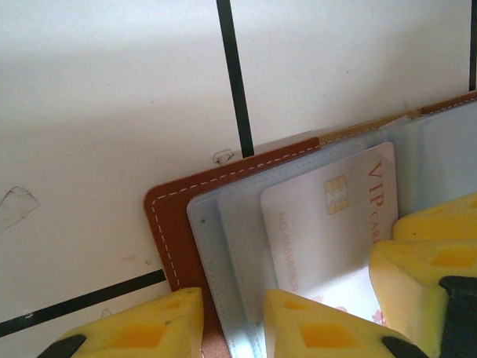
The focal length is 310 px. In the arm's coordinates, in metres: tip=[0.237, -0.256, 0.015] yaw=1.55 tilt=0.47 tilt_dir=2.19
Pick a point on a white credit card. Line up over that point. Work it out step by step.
White credit card: pixel (325, 216)
Going straight down, the gripper lands at: (232, 303)
Gap right in the image ≈ 0.030 m
Gap up in the image ≈ 0.026 m
Image right, in the arm's axes = (cos(yaw), sin(yaw)) = (cos(1.55), sin(1.55)) = (0.021, 1.000)
Image up, in the arm's axes = (-sin(yaw), cos(yaw)) = (-1.000, 0.021)
Move = gap right × image right + gap up × image up = 0.030 × (0.021, 1.000) + 0.026 × (-1.000, 0.021) = (-0.025, 0.031) m
Target = tip + move = (0.237, -0.256) + (-0.025, 0.031) = (0.212, -0.225) m
Distance to move = √((-0.025)² + 0.031²) = 0.040 m
Lined up before moving (within 0.02 m)? 0.040 ≥ 0.02, so no
